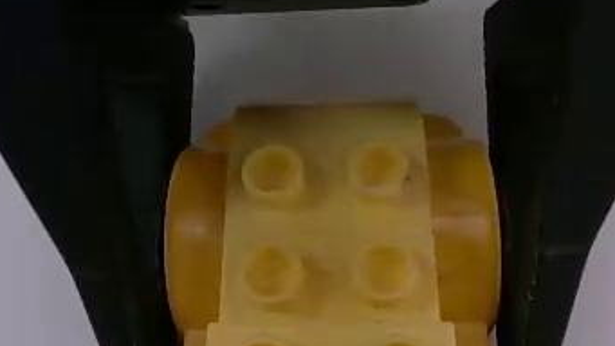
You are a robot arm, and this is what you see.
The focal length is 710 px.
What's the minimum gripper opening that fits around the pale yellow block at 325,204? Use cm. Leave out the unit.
3.0
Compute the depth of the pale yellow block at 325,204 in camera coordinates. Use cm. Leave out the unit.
10.3
